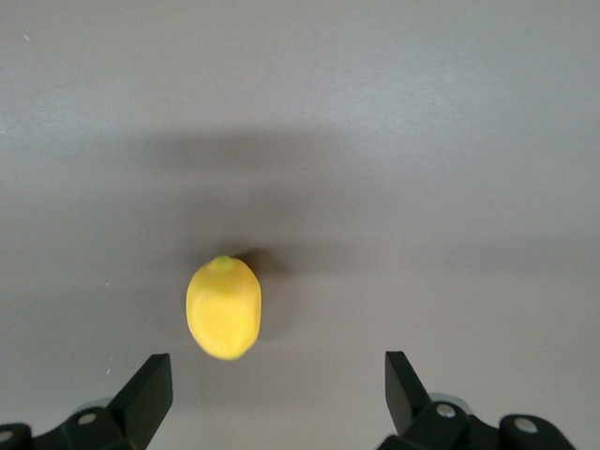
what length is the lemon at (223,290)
8.6 cm
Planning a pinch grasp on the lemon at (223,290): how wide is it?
6.0 cm
